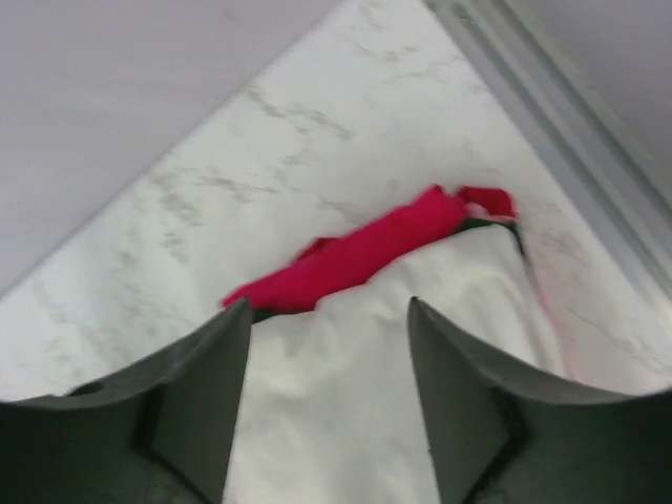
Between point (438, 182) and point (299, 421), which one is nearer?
point (299, 421)

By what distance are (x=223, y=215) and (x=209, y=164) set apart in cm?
6.7

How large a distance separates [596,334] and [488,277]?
0.119 meters

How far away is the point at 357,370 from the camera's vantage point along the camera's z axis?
0.269 m

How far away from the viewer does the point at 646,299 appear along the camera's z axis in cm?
29.7

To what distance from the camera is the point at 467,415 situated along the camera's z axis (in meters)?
0.086

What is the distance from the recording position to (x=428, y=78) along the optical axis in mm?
381

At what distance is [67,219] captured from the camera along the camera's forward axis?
0.531 m

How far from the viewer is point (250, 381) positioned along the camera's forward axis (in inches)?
11.45

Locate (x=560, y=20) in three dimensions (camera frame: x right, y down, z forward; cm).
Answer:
(18.4, -18.9, 33.1)

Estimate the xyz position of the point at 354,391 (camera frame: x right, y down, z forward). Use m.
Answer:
(0.013, 0.089, 0.266)

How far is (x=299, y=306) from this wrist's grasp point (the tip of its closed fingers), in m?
0.182

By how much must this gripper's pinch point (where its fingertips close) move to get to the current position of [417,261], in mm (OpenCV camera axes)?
(57, -15, 124)

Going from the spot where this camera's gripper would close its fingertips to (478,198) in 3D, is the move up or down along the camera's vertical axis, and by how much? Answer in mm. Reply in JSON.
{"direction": "up", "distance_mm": 65}

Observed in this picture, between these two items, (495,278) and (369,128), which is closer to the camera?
(495,278)

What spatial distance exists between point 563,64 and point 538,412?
38.4cm

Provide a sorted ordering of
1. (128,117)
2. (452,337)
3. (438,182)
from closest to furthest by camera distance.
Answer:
(452,337) < (438,182) < (128,117)

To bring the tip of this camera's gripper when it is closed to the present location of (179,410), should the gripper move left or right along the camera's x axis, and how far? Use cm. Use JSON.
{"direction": "left", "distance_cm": 2.9}

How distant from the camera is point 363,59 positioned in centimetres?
41.0

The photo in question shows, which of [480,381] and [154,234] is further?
[154,234]

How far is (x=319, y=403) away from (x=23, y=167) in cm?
40.0

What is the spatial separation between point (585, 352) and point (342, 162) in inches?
10.43

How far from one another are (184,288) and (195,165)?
146mm

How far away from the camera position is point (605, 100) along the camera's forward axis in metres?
0.329

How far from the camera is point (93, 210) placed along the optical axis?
21.19 inches

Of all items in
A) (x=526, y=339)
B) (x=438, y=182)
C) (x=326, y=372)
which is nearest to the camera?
(x=526, y=339)

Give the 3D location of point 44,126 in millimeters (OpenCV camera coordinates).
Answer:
(-280, -122, 393)
